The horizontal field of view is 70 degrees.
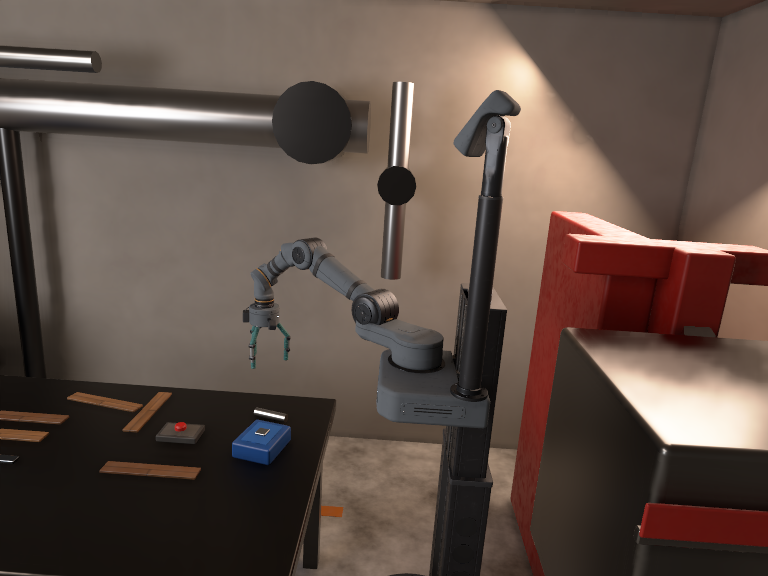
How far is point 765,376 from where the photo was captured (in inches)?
50.51

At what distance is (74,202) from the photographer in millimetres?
2888

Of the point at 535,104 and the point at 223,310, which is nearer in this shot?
the point at 535,104

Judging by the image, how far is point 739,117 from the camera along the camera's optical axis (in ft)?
7.782

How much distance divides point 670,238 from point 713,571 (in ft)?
7.146

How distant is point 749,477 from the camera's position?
950 mm

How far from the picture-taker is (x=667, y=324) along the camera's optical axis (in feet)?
5.275

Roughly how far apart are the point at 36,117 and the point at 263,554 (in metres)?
2.277

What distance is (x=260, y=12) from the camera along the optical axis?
2.616m

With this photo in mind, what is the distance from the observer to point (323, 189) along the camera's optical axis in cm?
282.7

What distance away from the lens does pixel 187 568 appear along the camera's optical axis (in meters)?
1.259

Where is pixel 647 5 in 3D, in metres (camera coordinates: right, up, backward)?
(1.179, 1.264, -2.435)

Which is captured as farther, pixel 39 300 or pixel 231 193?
pixel 39 300

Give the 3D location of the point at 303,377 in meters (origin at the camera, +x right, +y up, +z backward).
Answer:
(-0.460, -0.511, -3.110)

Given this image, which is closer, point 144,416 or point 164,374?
point 144,416

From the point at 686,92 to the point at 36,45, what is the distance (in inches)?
125.85

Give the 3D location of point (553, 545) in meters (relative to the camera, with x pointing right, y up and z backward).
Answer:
(0.464, -0.705, -1.491)

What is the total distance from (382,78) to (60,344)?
91.44 inches

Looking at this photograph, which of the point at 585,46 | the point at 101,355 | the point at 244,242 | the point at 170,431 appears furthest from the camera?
the point at 101,355

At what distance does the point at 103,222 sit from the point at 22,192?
1.252ft

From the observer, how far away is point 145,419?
6.120ft

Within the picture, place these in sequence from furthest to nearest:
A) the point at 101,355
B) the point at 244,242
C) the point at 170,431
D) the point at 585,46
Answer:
the point at 101,355
the point at 244,242
the point at 585,46
the point at 170,431

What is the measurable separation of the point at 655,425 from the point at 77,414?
1802mm
